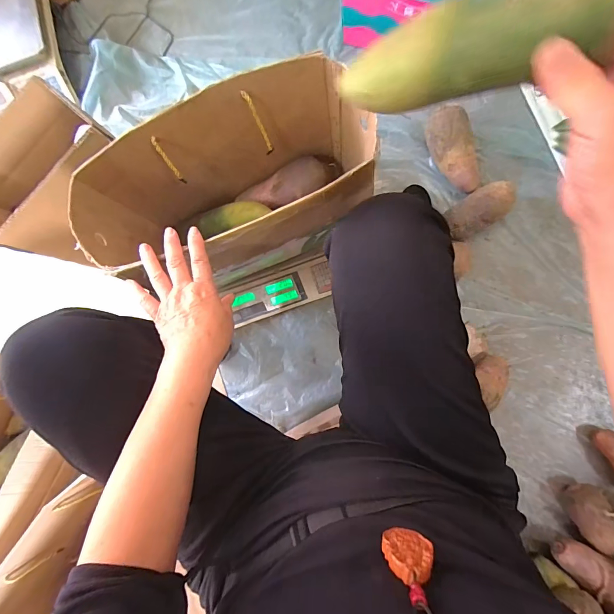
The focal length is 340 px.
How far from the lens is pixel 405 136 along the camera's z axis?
73.7 cm

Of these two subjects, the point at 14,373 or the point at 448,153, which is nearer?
the point at 14,373

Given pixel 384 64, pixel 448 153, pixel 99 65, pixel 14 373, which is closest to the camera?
pixel 384 64

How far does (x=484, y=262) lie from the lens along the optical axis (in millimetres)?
737

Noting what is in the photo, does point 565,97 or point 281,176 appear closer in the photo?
point 565,97

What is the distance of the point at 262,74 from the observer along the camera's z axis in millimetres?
424

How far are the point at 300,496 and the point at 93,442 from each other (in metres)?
0.216

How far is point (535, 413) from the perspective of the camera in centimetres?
69.2

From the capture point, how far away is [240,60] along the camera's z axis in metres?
0.804

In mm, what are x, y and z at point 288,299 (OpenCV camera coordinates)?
(-41, -16, 729)

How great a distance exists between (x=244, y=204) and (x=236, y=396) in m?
0.412

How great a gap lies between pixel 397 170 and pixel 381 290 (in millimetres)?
528

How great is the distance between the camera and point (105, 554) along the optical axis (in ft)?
0.876

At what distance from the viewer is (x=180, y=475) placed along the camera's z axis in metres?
0.309

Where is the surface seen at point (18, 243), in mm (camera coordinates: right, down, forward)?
(-502, -111, 590)

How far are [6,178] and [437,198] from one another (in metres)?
0.855

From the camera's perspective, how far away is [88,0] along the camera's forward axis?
34.05 inches

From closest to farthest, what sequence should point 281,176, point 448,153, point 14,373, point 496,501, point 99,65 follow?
1. point 14,373
2. point 496,501
3. point 281,176
4. point 448,153
5. point 99,65

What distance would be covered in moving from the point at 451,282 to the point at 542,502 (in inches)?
24.54

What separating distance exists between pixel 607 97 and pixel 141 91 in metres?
0.952

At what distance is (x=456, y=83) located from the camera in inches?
9.39

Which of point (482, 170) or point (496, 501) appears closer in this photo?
point (496, 501)

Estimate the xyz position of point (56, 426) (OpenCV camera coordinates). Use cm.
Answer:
(-24.2, 11.6, 32.9)
